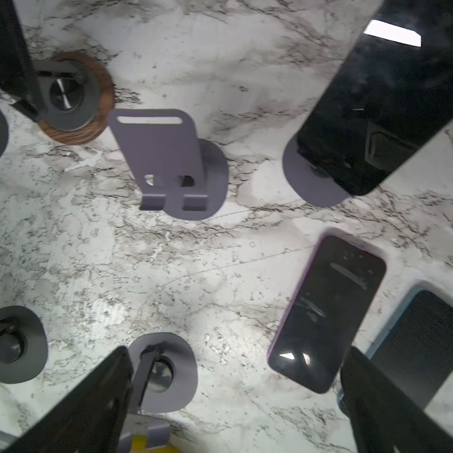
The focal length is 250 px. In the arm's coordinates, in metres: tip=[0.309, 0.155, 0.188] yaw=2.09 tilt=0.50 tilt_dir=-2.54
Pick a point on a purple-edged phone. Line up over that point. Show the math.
Purple-edged phone: pixel (325, 312)
Going straight down, the gripper lands at: (249, 277)
Offset right in the image ≈ 0.079 m
Offset up in the image ≈ -0.030 m
Image right, in the arm's axes = (cos(yaw), sin(yaw)) = (cos(2.09), sin(2.09)) = (-0.496, 0.868)
Image up, in the arm's axes = (-sin(yaw), cos(yaw)) = (-0.868, -0.496)
Move = offset right * image right + offset up * image up = 0.079 * (-0.496, 0.868) + (-0.030) * (-0.868, -0.496) = (-0.013, 0.083) m
Target = tip + move = (0.309, 0.155) + (-0.013, 0.083) = (0.296, 0.238) m
Length of the move = sqrt((-0.013)^2 + 0.083^2) = 0.084 m
Already lined up (within 0.02 m)? 0.084 >= 0.02, so no
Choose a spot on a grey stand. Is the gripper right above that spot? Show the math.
Grey stand: pixel (179, 167)
Going straight down, the gripper lands at: (249, 277)
Offset right in the image ≈ -0.053 m
Offset up in the image ≈ 0.093 m
Image right, in the arm's axes = (cos(yaw), sin(yaw)) = (cos(2.09), sin(2.09)) = (-0.496, 0.868)
Image up, in the arm's axes = (-sin(yaw), cos(yaw)) = (-0.868, -0.496)
Move = offset right * image right + offset up * image up = -0.053 * (-0.496, 0.868) + 0.093 * (-0.868, -0.496) = (-0.054, -0.092) m
Target = tip + move = (0.309, 0.155) + (-0.054, -0.092) = (0.255, 0.063) m
Length of the move = sqrt((-0.054)^2 + (-0.092)^2) = 0.107 m
Lined up (within 0.02 m)? 0.107 >= 0.02, so no
